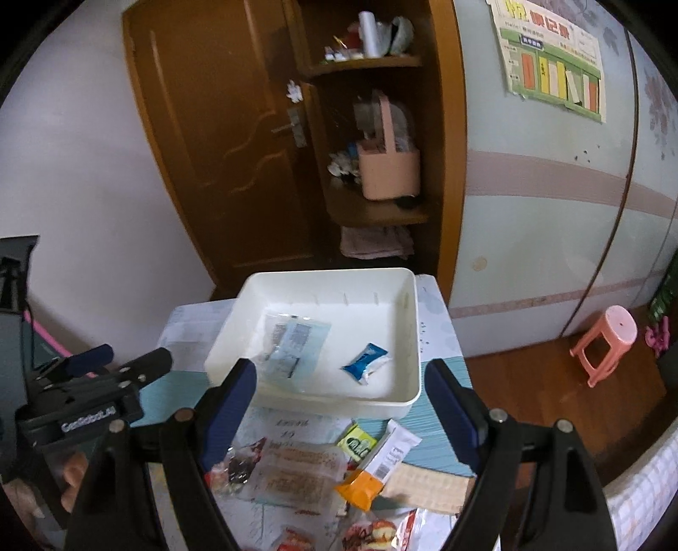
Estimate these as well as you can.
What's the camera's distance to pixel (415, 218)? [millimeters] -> It's about 672 millimeters away.
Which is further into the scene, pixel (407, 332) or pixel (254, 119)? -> Pixel (254, 119), it's more distant.
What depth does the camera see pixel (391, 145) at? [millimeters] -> Roughly 618 millimeters from the viewpoint.
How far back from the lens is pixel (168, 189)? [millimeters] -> 1140 millimeters from the camera.
